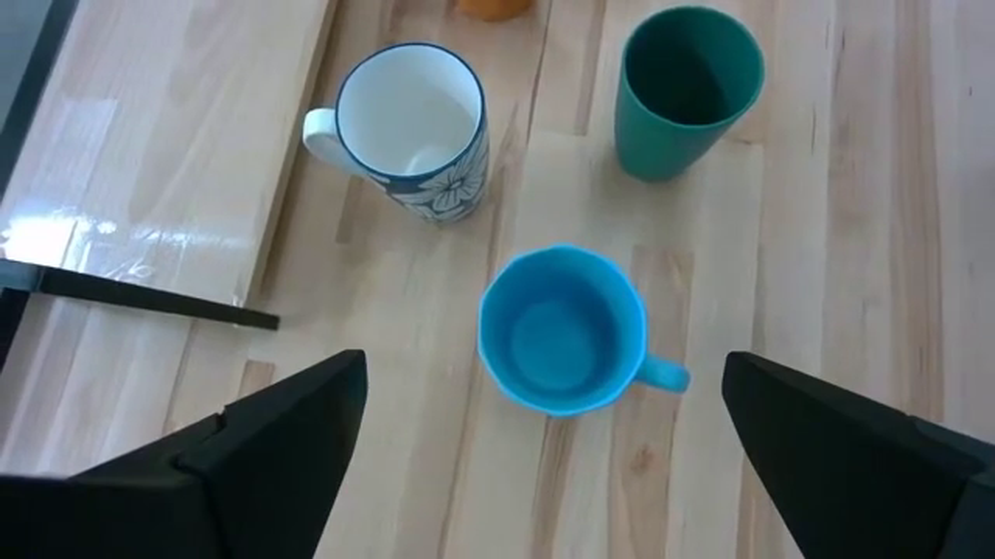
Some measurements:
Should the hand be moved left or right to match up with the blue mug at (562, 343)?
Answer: Right
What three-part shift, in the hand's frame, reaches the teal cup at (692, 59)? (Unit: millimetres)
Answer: Right by 110 mm; up by 81 mm; forward by 250 mm
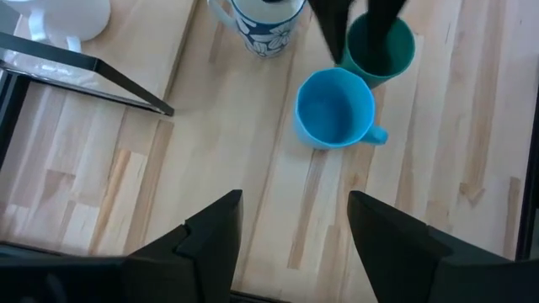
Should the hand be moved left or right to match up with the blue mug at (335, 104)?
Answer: Right
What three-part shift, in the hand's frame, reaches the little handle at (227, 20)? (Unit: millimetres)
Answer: Left by 66 mm; up by 96 mm; forward by 275 mm
